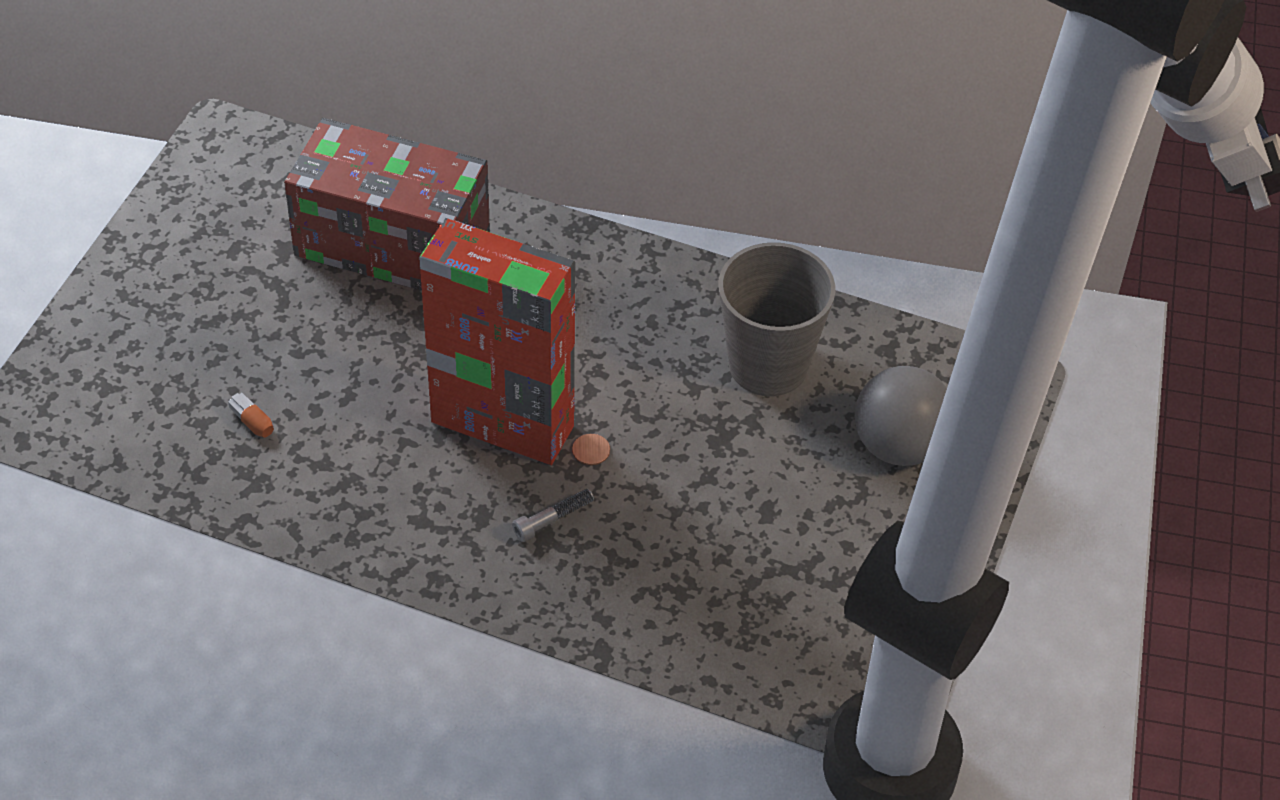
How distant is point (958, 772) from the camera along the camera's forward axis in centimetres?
141.1

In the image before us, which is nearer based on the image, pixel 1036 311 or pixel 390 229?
pixel 1036 311

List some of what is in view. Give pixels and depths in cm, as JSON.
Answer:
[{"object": "coin", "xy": [591, 449], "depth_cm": 159.0}]

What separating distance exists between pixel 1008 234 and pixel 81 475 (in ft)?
2.350

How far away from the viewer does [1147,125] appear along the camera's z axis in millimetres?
2016

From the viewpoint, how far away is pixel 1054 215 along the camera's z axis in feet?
3.604

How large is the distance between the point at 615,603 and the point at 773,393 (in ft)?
0.665

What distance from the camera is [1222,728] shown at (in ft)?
7.933

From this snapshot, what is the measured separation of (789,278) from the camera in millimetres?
1616

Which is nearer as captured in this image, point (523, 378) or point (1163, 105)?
point (1163, 105)

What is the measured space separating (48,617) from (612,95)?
816mm

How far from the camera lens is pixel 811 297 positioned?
1612 mm

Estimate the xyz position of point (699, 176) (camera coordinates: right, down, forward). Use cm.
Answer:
(5.5, -20.5, 216.9)

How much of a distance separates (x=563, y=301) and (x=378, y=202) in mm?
210

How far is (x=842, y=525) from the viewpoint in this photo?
155.9cm

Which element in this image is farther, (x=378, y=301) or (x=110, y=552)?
(x=378, y=301)

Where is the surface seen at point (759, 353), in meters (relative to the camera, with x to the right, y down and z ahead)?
(0.080, -0.031, 1.580)

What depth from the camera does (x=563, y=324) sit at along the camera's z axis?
1.495m
